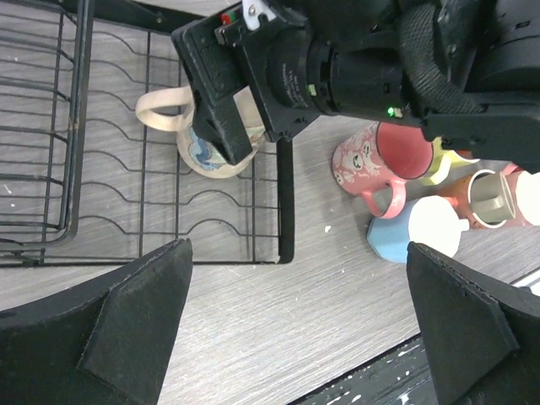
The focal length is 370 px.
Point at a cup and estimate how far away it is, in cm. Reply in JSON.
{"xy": [382, 158], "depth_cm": 43.8}
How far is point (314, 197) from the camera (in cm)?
51.1
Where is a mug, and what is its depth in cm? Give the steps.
Position in the image: (427, 224)
Edges: (367, 236), (468, 223)
Apparent size = sqrt((468 - 367)^2 + (236 - 223)^2) = 102 px
True size ≈ 13.3 cm
Distance from the camera = focal length * true size / apparent size = 370 * 13.3 / 102 = 48.2 cm
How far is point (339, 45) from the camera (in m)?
0.178
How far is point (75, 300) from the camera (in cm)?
8.5
